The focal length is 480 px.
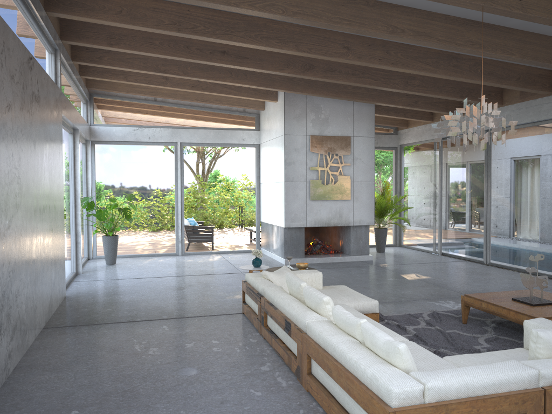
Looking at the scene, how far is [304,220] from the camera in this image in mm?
9979

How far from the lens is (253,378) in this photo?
13.0 feet

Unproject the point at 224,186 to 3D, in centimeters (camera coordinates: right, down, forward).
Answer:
(-126, -49, 1166)

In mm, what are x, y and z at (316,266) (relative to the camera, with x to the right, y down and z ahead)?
(827, 1199, 9711)

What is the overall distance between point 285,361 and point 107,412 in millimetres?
1546

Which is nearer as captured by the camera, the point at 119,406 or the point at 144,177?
the point at 119,406

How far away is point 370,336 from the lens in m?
3.06

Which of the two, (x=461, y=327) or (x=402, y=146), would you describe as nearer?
(x=461, y=327)

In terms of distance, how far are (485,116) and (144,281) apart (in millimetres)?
5977

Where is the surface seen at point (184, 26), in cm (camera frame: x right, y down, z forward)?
(-121, -238, 631)

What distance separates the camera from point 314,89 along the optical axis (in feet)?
30.5

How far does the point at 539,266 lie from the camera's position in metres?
8.52

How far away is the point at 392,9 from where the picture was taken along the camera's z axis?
5.82m

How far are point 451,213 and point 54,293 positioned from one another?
8.40m

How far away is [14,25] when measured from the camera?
476cm

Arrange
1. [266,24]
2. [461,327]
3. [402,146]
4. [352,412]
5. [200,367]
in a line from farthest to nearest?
[402,146] > [266,24] > [461,327] > [200,367] > [352,412]

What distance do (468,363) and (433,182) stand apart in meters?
8.49

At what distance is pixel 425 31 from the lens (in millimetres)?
5948

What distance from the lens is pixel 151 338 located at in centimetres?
501

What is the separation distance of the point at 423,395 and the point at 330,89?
7595mm

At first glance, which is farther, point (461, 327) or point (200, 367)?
point (461, 327)

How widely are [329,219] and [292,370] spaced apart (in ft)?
20.6

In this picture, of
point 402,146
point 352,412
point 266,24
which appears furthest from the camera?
point 402,146
